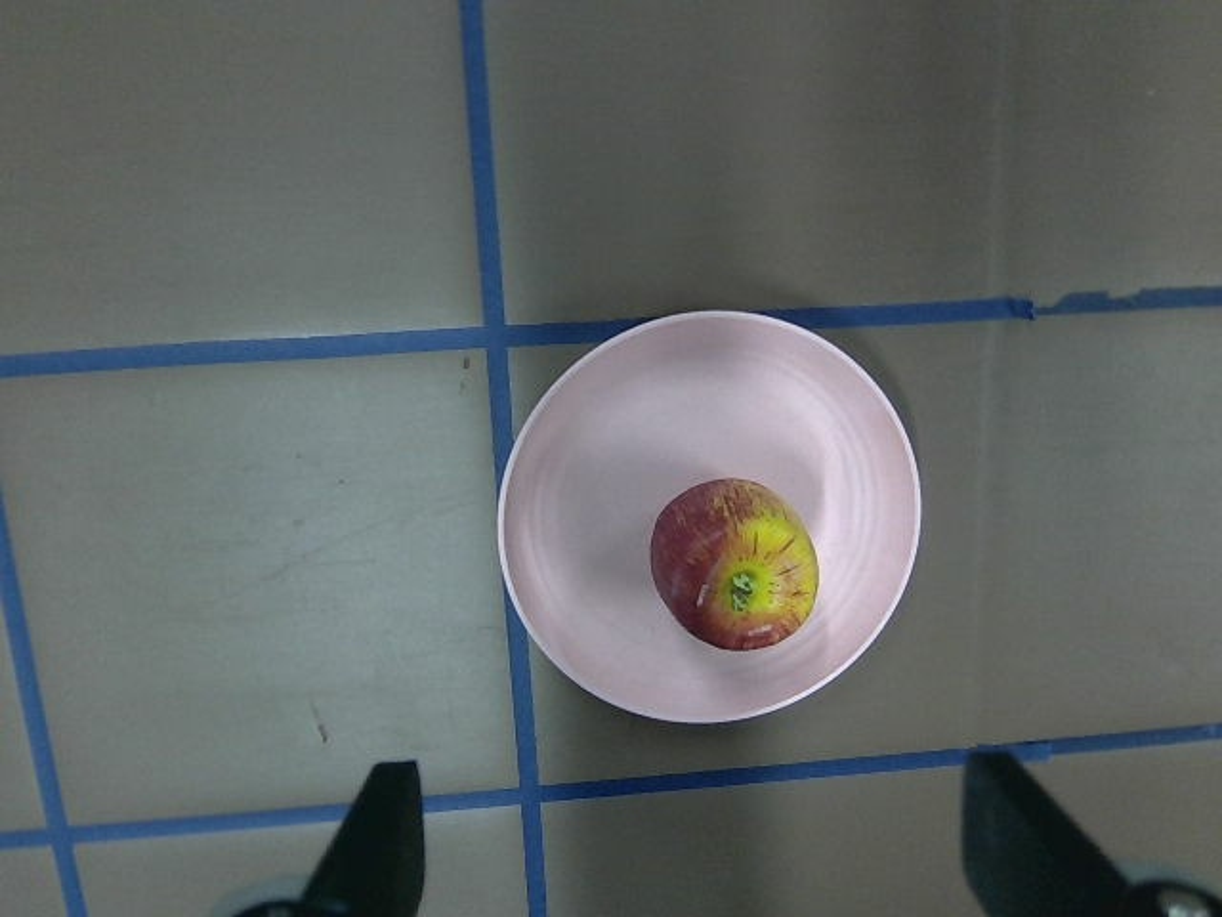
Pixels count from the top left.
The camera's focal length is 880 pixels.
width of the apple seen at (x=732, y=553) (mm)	65
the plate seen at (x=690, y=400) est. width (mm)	190
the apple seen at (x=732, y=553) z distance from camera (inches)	13.7
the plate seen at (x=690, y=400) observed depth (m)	0.399
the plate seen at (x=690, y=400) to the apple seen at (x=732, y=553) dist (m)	0.082
